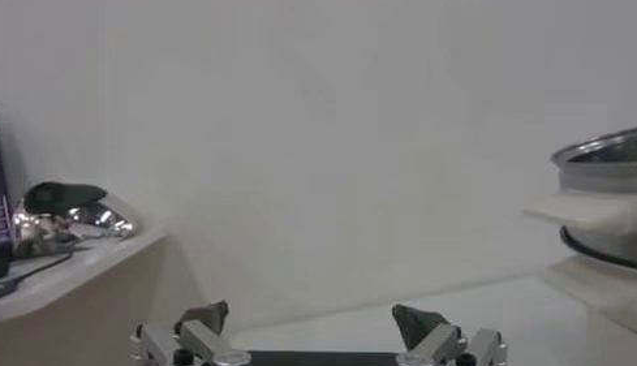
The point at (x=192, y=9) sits 0.678 meters from the camera.
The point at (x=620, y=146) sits 0.429 meters from the camera.
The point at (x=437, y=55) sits 0.669 meters from the camera.
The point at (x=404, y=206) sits 0.693 meters from the camera.
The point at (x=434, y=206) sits 0.691 meters from the camera.
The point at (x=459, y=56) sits 0.668 meters from the camera.
